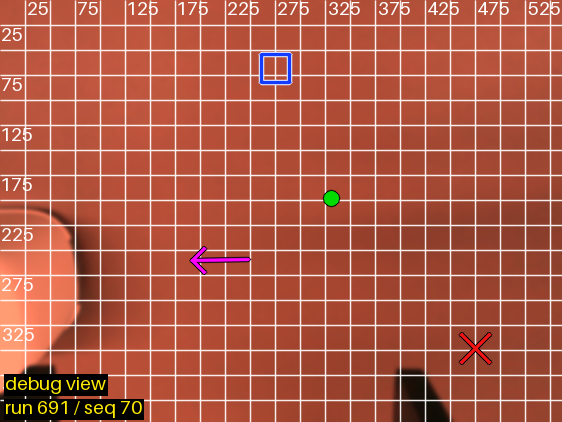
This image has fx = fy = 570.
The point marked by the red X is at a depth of 0.64 metres.
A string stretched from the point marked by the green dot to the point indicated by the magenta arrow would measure 0.16 metres.
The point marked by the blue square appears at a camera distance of 0.57 metres.
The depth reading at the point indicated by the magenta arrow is 0.60 metres.
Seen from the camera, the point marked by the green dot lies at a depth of 0.60 metres.
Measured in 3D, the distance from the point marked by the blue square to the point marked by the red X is 0.38 metres.
